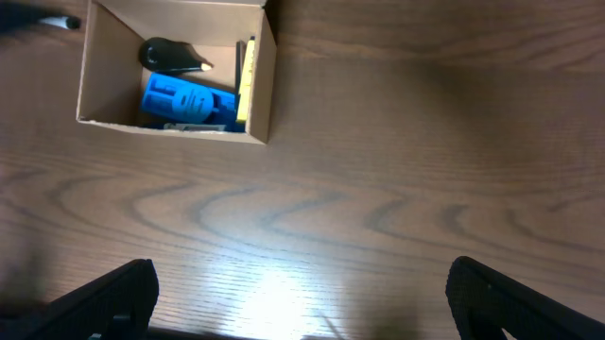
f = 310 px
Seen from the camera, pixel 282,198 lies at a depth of 40.6 centimetres.
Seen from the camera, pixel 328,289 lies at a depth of 39.6 centimetres.
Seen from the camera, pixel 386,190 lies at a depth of 39.6 centimetres.
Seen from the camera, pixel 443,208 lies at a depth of 38.9 centimetres.
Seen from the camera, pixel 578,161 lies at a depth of 37.9 centimetres.
